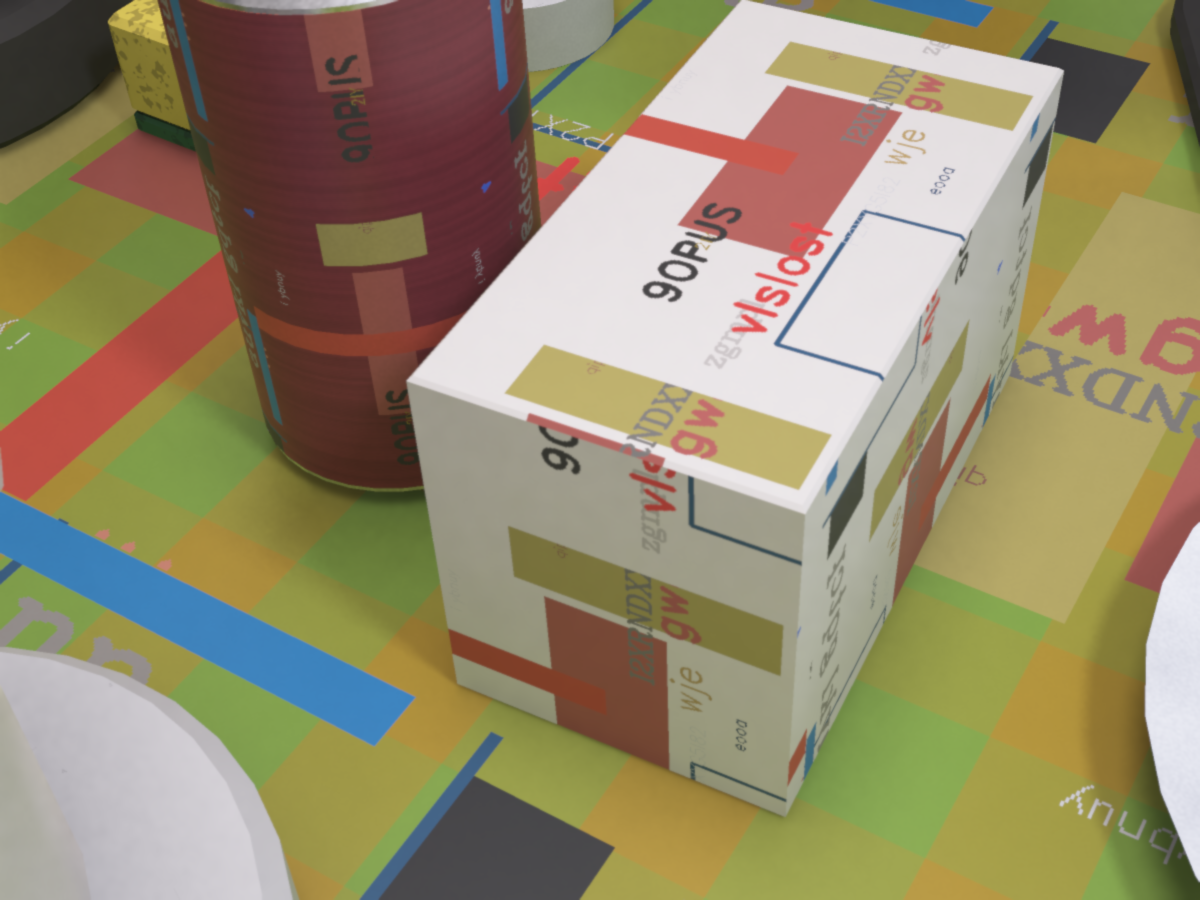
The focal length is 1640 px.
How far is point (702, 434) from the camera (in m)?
0.248
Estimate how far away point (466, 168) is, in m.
0.302
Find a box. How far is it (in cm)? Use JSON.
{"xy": [734, 391], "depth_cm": 25.5}
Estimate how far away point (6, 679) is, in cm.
27.8
